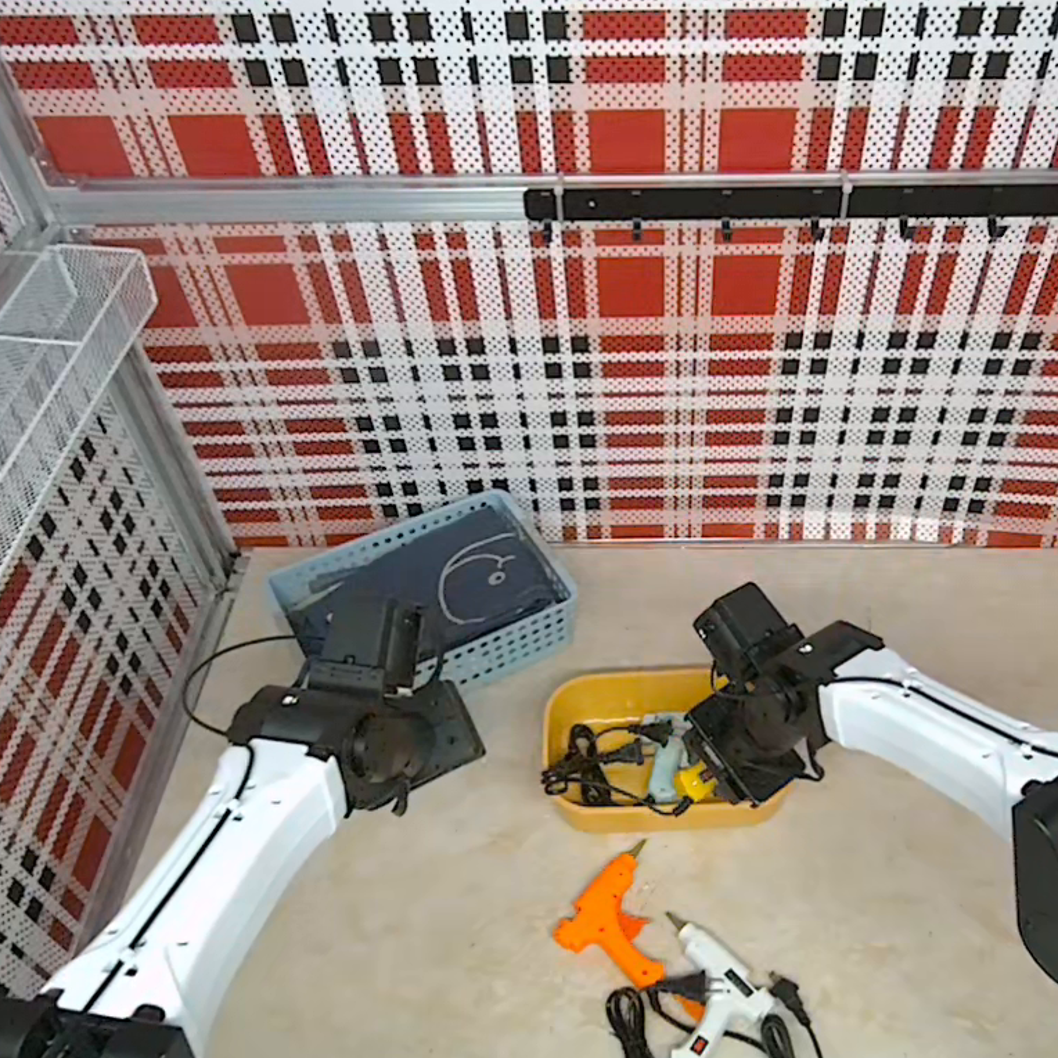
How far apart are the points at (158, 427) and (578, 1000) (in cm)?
74.8
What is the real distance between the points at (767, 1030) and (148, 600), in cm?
81.0
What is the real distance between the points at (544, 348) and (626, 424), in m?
0.135
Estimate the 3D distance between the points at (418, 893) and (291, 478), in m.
0.547
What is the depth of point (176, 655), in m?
1.203
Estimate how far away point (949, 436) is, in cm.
118.1
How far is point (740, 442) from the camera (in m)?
1.185
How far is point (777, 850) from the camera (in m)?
1.002
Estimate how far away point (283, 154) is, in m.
0.903
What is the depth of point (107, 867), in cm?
102.5
